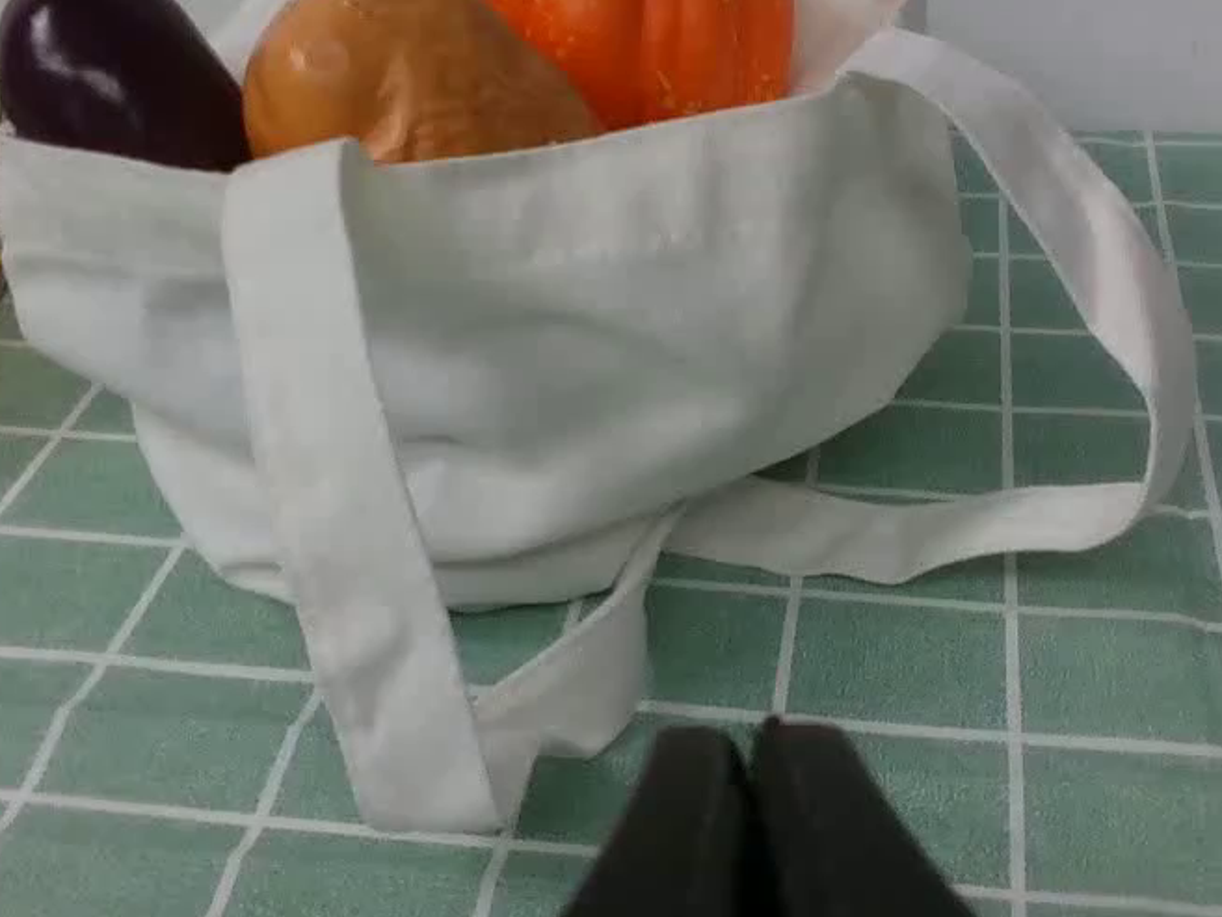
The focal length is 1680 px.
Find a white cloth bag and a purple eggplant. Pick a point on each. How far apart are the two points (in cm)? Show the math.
White cloth bag: at (471, 367), depth ≈ 30.9 cm
Purple eggplant: at (114, 82), depth ≈ 32.1 cm
Offset across the image ≈ 8.8 cm
Depth offset = 32.1 − 30.9 = 1.2 cm
Total distance = √(offset across the image² + depth offset²) = √(8.8² + 1.2²) = 8.9 cm
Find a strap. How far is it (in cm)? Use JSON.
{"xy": [769, 525], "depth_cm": 38.9}
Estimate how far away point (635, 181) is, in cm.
30.2
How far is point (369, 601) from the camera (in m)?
0.270
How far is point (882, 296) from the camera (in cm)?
34.1
